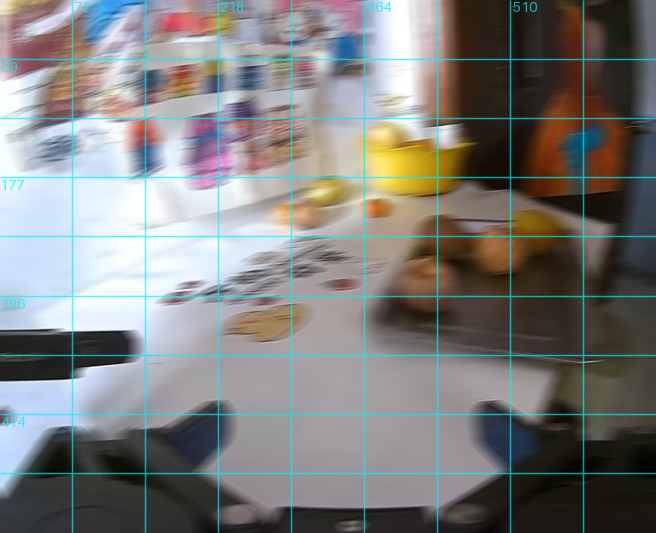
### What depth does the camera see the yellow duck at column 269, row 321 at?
342 mm

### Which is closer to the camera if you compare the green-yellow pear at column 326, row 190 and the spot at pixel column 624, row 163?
the green-yellow pear at column 326, row 190

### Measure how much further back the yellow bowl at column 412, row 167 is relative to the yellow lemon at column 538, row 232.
240 mm

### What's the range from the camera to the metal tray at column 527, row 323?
298 mm

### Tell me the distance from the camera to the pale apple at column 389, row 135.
604 mm

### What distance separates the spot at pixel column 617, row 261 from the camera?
1330 mm

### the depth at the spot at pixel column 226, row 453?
209 mm

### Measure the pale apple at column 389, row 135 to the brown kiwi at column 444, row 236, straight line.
267 mm

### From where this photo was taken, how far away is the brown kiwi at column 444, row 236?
413 mm

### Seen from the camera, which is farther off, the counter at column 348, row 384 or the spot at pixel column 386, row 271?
the spot at pixel column 386, row 271

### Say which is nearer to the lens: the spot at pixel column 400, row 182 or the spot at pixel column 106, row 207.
the spot at pixel column 106, row 207

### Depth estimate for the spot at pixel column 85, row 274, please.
437 mm

